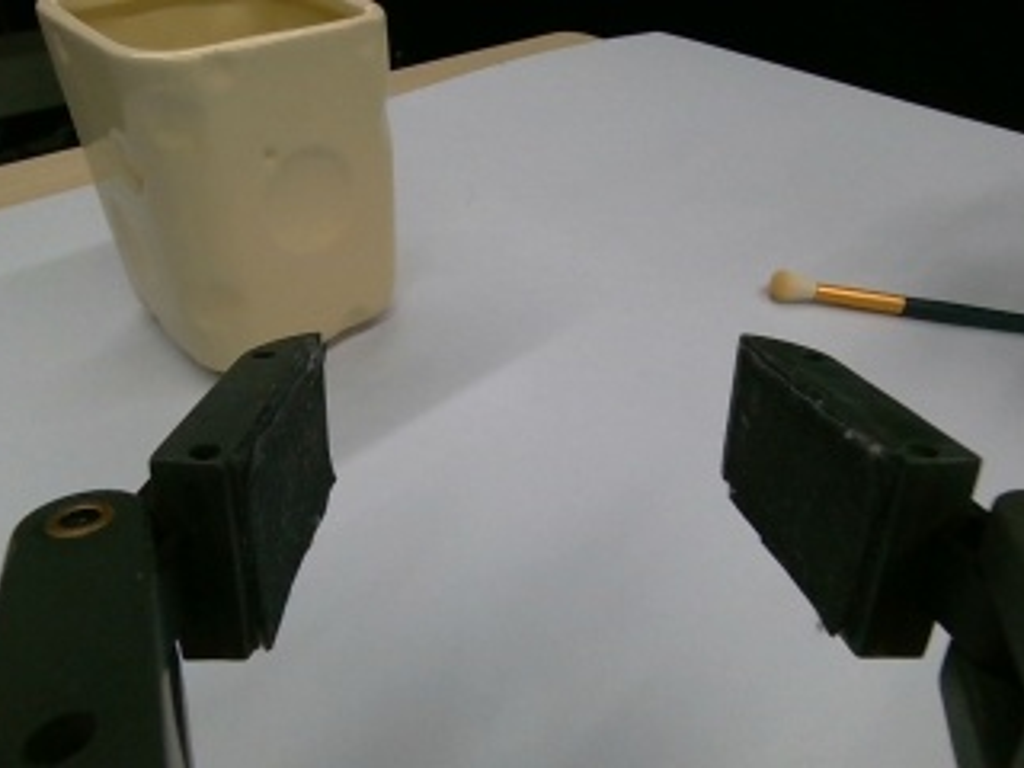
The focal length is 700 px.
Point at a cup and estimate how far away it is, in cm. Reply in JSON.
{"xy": [225, 91], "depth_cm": 17.8}
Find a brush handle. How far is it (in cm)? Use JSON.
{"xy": [932, 312], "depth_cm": 28.3}
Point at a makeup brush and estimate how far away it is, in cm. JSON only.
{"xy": [795, 289], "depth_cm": 28.8}
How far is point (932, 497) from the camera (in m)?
0.071
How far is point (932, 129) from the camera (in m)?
0.453
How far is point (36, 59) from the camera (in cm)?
139.0
